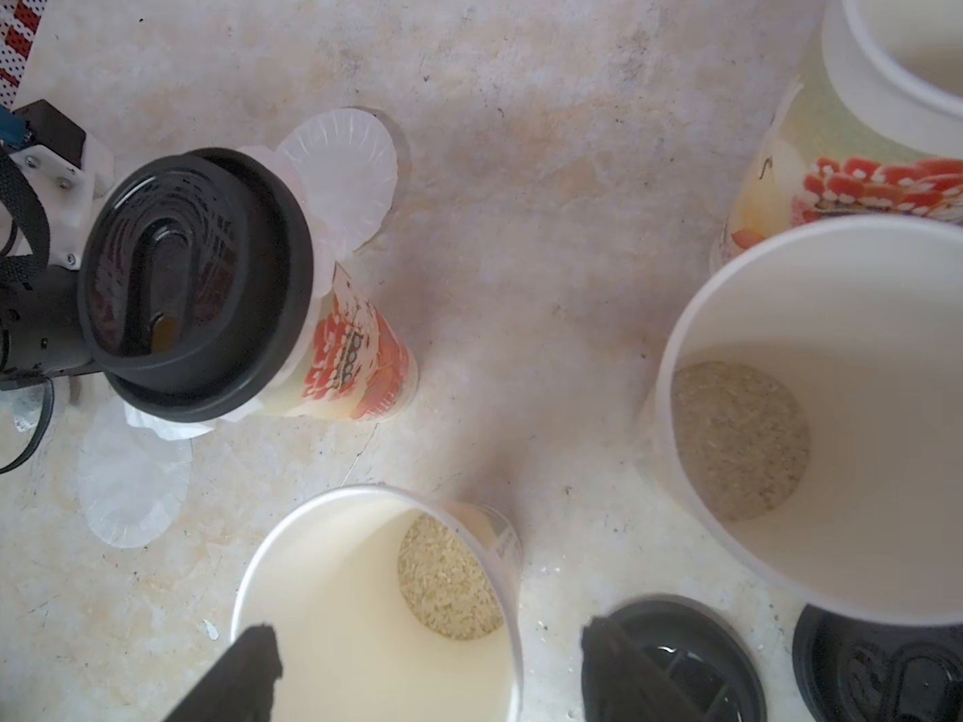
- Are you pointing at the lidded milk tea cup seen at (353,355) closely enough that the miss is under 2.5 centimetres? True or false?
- false
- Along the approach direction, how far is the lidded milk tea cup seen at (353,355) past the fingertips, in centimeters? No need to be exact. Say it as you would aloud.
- thirteen centimetres
